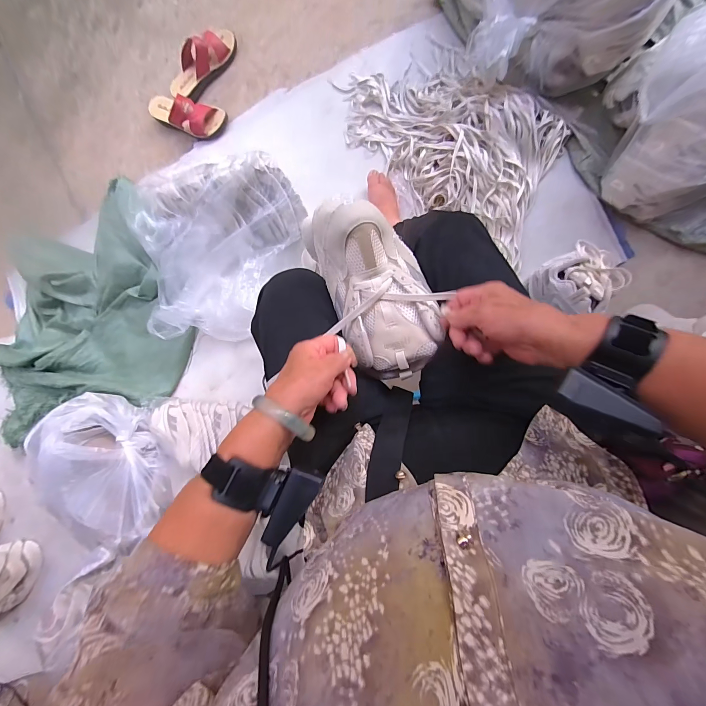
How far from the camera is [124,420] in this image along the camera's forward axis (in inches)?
29.68

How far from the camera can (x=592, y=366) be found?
0.807ft

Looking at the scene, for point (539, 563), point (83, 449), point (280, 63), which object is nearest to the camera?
point (539, 563)

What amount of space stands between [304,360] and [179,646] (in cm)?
21.8

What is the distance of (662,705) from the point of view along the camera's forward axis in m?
0.118

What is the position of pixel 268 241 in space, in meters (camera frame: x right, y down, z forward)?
(-0.212, -0.282, 0.793)

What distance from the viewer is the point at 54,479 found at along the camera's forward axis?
2.010ft

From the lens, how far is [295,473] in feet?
0.906

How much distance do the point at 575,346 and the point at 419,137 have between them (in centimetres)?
73.4

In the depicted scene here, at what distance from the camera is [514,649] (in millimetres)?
142

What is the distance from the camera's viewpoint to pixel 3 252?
104.7 centimetres

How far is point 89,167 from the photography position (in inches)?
37.53

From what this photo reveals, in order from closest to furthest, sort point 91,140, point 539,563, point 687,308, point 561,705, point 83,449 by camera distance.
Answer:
point 561,705, point 539,563, point 83,449, point 687,308, point 91,140

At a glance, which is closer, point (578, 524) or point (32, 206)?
point (578, 524)

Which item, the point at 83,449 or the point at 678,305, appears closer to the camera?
the point at 83,449

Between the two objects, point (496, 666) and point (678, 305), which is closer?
point (496, 666)

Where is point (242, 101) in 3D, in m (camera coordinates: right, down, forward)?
(-0.307, -0.697, 0.870)

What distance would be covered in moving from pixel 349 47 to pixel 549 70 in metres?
0.512

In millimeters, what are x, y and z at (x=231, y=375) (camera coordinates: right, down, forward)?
(-333, 60, 859)

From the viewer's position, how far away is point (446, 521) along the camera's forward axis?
7.11 inches

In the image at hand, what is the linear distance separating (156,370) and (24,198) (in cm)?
71.7

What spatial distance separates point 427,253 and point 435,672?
37.5 cm

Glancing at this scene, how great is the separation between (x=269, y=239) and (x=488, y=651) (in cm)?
81.7
